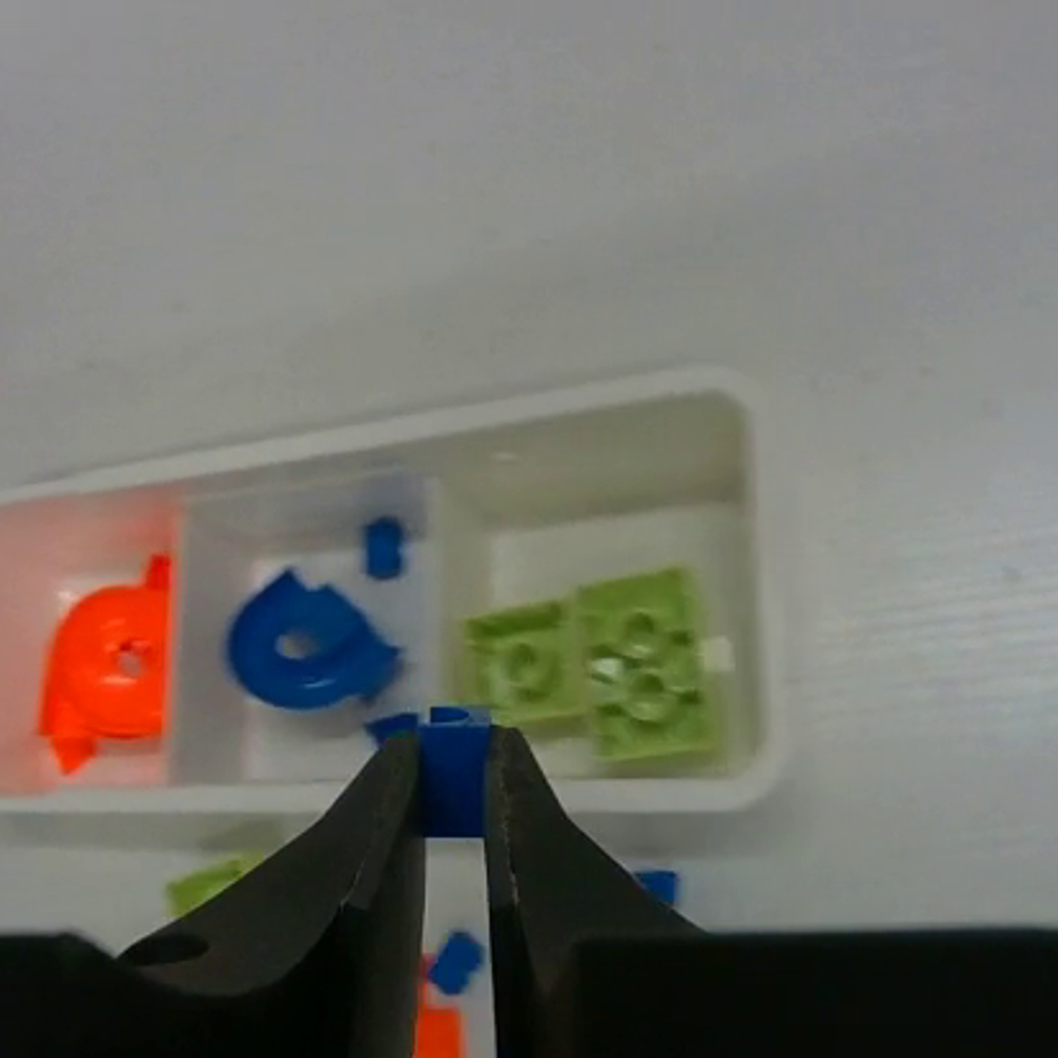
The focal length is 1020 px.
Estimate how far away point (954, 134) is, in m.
0.277
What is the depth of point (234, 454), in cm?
27.6
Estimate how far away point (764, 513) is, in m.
0.217
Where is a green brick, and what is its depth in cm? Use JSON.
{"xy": [651, 705], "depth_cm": 25.8}
